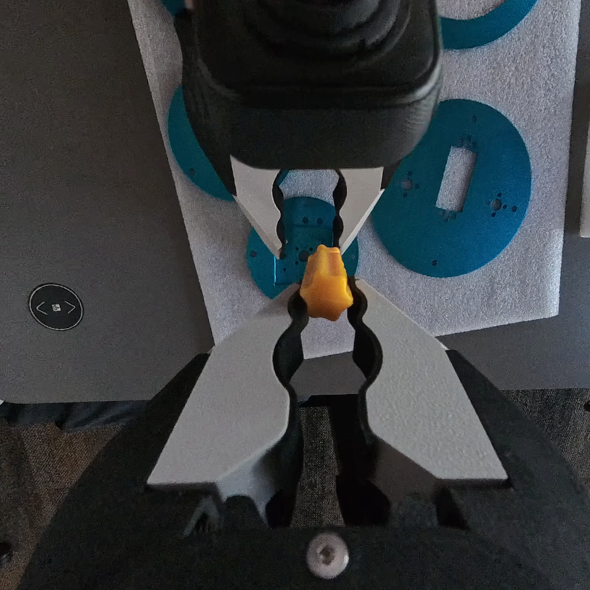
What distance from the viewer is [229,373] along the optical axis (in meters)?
0.090

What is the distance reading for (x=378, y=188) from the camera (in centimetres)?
18.2

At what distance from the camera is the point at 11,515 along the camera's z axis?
1.166 meters

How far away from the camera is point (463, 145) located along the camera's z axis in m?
0.236

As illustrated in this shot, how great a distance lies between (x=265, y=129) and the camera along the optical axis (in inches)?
2.40

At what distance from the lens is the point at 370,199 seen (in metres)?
0.188

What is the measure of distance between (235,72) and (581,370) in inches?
14.54

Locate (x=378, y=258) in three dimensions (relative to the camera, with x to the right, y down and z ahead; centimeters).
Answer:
(6.5, -2.7, 25.6)

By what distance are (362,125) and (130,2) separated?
236 mm

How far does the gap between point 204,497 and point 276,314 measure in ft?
0.193

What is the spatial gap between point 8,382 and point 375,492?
0.595 meters

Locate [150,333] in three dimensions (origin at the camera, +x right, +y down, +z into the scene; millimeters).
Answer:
(-105, 30, 272)

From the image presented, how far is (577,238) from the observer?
0.837 feet

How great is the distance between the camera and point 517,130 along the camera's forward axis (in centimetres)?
23.3

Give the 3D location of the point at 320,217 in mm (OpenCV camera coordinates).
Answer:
(21, -54, 247)

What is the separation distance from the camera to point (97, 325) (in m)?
0.270
